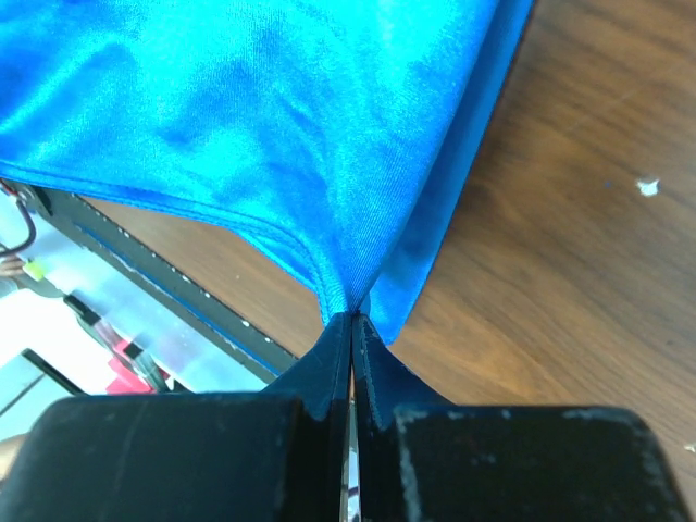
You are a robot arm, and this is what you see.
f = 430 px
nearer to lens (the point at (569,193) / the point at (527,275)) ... the point at (569,193)
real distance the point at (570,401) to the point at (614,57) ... 146 mm
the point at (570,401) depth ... 186 mm
